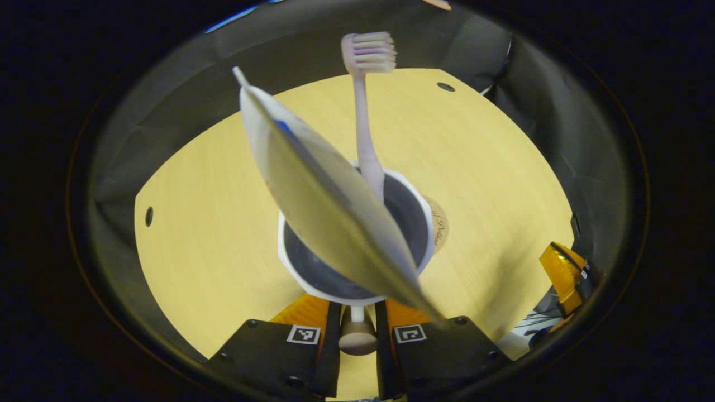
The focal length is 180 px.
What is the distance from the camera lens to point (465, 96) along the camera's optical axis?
362 mm

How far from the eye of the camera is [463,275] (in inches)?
8.28

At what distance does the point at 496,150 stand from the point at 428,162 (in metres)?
0.20

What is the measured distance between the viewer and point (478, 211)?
0.795 ft

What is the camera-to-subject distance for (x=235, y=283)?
206 millimetres

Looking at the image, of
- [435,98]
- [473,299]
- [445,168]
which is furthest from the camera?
[435,98]

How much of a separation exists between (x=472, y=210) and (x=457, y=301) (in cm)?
16.2

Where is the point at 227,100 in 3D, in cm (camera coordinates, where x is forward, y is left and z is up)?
(28.8, 34.0, 31.1)

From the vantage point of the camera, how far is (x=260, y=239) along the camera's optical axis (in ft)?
0.77

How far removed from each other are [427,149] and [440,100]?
217mm

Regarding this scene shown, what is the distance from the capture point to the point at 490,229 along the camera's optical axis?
0.23 metres

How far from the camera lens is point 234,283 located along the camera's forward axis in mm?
206

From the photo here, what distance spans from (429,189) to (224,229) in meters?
0.34

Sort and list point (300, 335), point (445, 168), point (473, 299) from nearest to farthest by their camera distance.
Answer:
point (300, 335) < point (473, 299) < point (445, 168)

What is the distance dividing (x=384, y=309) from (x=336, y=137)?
29.2 centimetres

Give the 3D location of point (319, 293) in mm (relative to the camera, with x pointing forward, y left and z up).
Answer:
(78, 19, -50)

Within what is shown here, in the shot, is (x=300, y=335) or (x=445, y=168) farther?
(x=445, y=168)

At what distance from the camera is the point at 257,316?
0.620 ft

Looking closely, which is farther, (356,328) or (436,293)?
(436,293)

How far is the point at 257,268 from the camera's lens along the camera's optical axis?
0.710 ft

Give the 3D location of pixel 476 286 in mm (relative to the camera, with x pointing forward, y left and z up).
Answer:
(201, -181, -139)

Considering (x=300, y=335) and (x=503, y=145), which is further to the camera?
(x=503, y=145)

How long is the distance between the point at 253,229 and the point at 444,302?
12.16 inches
